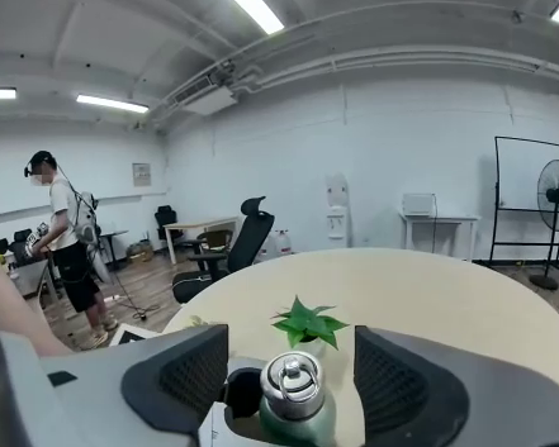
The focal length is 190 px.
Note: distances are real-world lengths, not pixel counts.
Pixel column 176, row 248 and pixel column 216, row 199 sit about 1.65 m from each other.
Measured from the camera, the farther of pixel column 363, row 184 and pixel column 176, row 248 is pixel column 176, row 248.
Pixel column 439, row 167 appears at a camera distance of 1.94 m.
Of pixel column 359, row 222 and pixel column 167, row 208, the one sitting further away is pixel column 167, row 208.
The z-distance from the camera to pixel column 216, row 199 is 3.69 m.
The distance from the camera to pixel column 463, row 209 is 1.84 m.
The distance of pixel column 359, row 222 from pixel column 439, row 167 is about 1.28 m.
